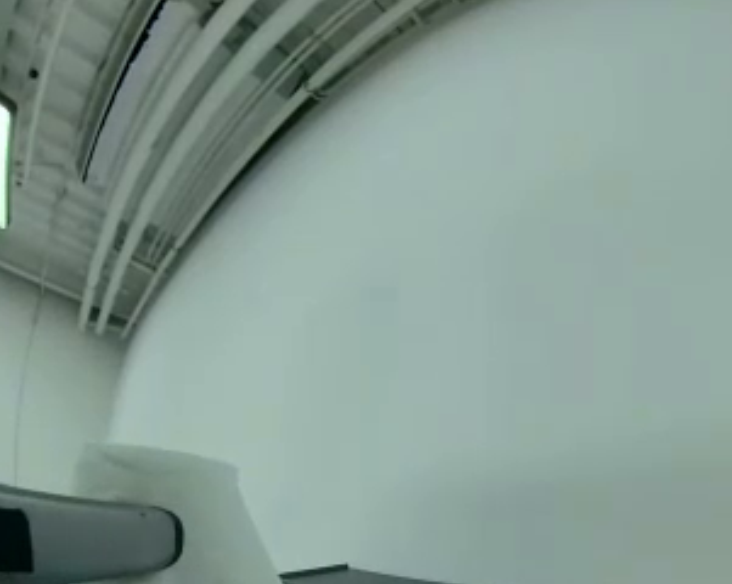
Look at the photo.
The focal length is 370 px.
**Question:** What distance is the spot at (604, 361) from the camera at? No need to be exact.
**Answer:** Around 25 cm.

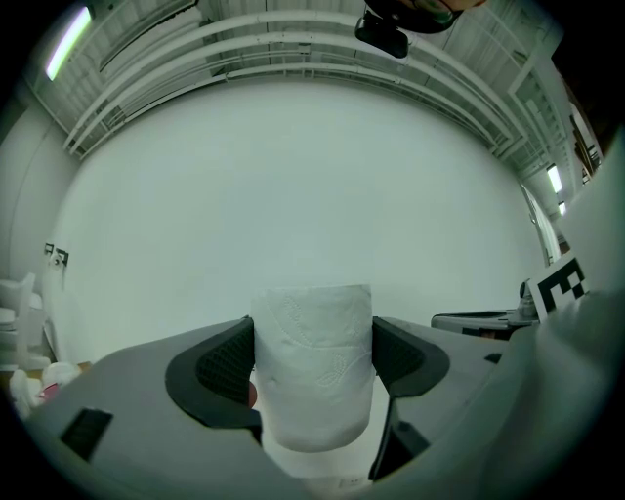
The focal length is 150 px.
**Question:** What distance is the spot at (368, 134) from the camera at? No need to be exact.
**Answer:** Around 55 cm.

